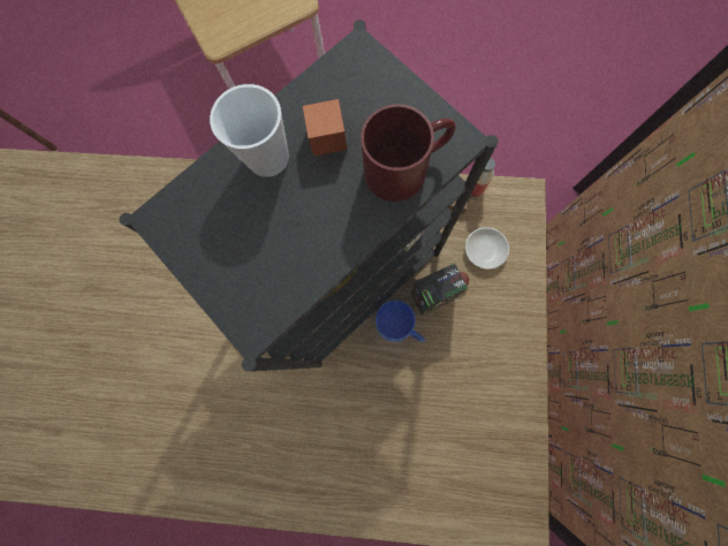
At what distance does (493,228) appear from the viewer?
105.4cm

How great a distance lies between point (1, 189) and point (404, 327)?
1.166m

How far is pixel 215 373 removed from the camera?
1.031 metres

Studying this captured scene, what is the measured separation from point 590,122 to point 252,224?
182.6cm

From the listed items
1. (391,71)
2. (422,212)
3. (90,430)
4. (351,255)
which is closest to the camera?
(351,255)

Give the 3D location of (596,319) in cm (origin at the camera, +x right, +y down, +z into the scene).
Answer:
(58.8, 11.8, 106.6)

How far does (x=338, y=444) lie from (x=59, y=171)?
105.5 cm

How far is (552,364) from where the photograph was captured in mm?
1320

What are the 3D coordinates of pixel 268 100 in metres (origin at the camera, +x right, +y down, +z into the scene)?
(-0.105, -0.190, 0.465)

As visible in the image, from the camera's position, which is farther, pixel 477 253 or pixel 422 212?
pixel 477 253

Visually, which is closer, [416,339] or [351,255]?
[351,255]

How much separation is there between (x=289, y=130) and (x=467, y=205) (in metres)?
0.625

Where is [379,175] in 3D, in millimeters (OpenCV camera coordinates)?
(17, -106, 460)

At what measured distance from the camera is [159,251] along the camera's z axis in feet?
1.698

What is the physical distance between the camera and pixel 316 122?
49.8 cm

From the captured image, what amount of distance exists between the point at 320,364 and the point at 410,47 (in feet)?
5.280

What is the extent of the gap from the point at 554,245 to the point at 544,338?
0.465 metres

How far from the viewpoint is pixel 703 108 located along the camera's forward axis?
2.434ft

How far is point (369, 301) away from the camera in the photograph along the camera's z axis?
90.1cm

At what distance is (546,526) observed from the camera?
3.055 feet

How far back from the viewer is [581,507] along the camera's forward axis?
1.076 m

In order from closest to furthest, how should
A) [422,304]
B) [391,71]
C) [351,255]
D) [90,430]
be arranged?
[351,255]
[391,71]
[422,304]
[90,430]
